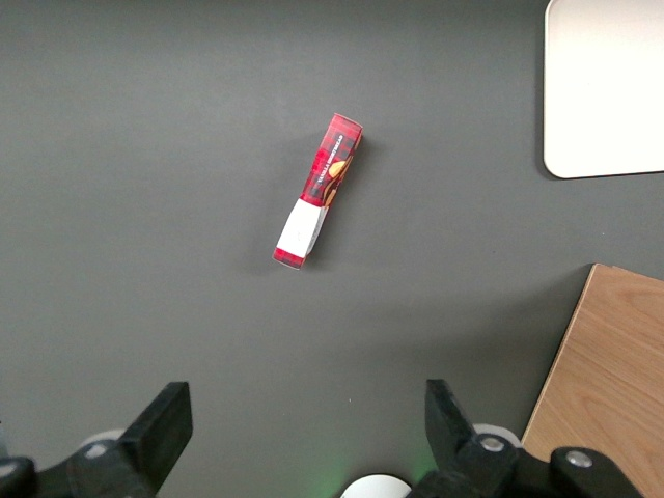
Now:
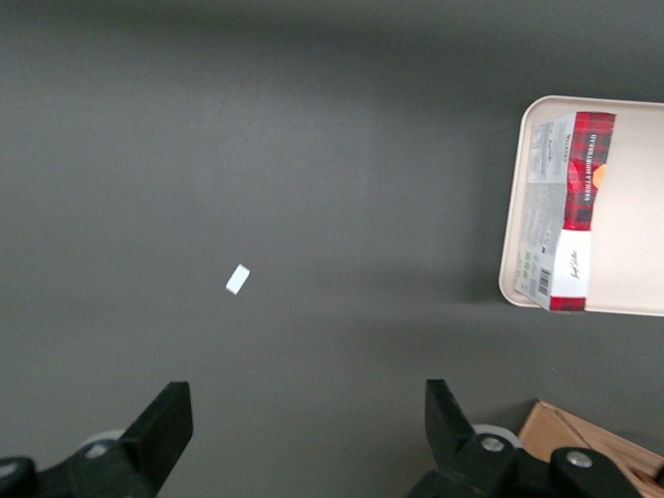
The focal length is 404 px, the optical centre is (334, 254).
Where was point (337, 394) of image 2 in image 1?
[416, 283]
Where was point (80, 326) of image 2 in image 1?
[190, 255]
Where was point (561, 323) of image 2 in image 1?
[604, 189]
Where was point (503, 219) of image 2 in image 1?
[540, 105]
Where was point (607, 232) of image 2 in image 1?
[634, 101]
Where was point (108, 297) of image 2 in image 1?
[211, 225]
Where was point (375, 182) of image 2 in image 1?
[425, 89]
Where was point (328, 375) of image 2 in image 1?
[406, 266]
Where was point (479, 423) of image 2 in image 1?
[544, 292]
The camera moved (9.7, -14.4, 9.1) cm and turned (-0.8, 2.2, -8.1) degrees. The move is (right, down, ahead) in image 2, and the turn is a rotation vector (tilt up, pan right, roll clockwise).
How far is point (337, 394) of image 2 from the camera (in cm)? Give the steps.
Same point in image 1: (416, 283)
Lens distortion: small
With the camera's turn undone = (416, 283) rotated by (0.8, -2.2, 8.1) degrees = (395, 287)
Disparity in y = 287 - 394 = -107 px
Pixels from centre = 287 - 254 = 33 px
Depth = (focal length * move down - pixels from centre * move ahead) / disparity = (404 * (-14.4) - 33 * 9.1) / (-107) = (-5817.6 - 300.3) / (-107) = -6117.9 / (-107) = 57.2 cm
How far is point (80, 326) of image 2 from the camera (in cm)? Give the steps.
Same point in image 1: (190, 255)
Lens distortion: small
With the camera's turn undone = (190, 255) rotated by (0.8, -2.2, 8.1) degrees = (174, 228)
Disparity in y = 228 - 326 = -98 px
Pixels from centre = 228 - 254 = -26 px
Depth = (focal length * move down - pixels from centre * move ahead) / disparity = (404 * (-14.4) - (-26) * 9.1) / (-98) = (-5817.6 - (-236.6)) / (-98) = -5581 / (-98) = 56.9 cm
